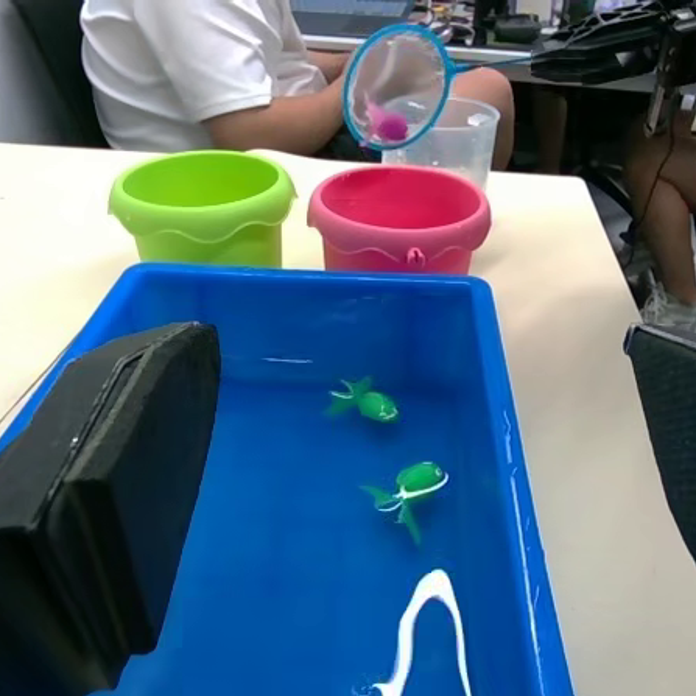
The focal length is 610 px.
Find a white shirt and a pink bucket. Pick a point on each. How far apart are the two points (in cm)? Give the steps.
White shirt: at (168, 63), depth ≈ 79.9 cm
Pink bucket: at (379, 229), depth ≈ 34.3 cm
Difference across the image ≈ 42.8 cm
Depth difference = 79.9 − 34.3 = 45.6 cm
Straight-line distance = √(difference across the image² + depth difference²) = √(42.8² + 45.6²) = 62.5 cm
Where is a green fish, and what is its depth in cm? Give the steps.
Location: (424, 478)
Edge pixels: (395, 510), (435, 465)
Size in the image = √((435 − 395)² + (510 − 465)²) = 60 px
Actual size ≈ 2.8 cm
Distance from the camera = focal length × actual size / size in the image = 610 × 2.8 / 60 = 28.5 cm
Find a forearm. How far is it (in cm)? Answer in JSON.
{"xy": [296, 125], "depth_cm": 84.2}
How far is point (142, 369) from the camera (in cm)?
7.0
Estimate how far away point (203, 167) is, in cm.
44.0
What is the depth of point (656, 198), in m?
1.328
